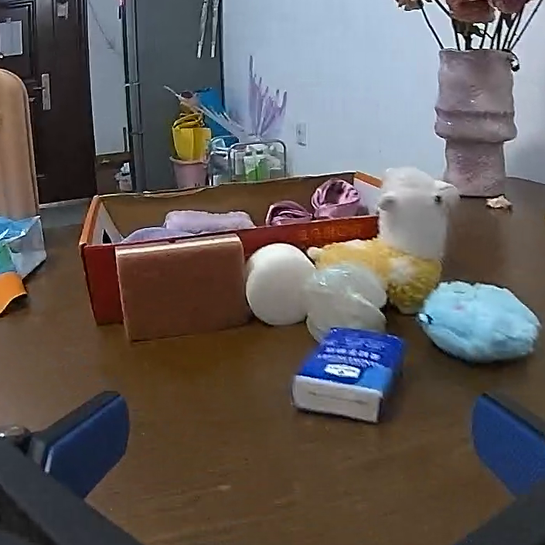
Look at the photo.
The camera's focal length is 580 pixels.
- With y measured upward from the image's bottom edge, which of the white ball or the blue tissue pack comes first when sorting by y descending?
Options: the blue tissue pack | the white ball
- the white ball
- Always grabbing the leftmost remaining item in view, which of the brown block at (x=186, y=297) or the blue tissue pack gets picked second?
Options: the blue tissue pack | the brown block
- the blue tissue pack
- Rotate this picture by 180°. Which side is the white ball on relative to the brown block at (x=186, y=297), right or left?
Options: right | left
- left
